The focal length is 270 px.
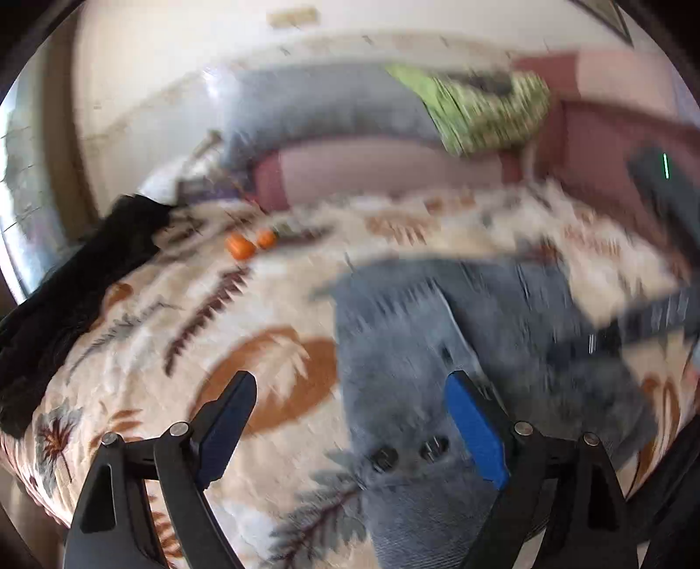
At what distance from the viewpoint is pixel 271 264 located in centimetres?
38.8

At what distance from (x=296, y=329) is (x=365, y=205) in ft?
1.295

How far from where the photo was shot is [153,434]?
0.516 ft

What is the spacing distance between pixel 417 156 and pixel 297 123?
1.075 ft

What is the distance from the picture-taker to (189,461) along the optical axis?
57 mm

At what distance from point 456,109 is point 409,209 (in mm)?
316

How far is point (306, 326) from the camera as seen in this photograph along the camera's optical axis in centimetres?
26.0

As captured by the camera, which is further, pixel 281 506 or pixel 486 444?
pixel 281 506

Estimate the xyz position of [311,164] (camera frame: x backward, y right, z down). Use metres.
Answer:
(-0.634, -0.097, -0.357)

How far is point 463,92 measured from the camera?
486 mm

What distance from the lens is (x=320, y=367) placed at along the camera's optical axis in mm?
212

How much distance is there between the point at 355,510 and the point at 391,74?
3.002 ft

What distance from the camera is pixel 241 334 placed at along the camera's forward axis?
260 millimetres

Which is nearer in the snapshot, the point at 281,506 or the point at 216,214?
the point at 281,506

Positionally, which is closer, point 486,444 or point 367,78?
point 486,444

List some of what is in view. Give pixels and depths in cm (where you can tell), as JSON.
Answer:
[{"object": "pants", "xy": [437, 350]}, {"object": "grey pillow", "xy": [328, 101], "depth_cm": 55.4}, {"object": "green quilt", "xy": [481, 109], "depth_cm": 47.2}]

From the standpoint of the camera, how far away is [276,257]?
40.5 centimetres

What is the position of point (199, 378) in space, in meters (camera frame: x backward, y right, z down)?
(-0.211, -0.137, 0.071)
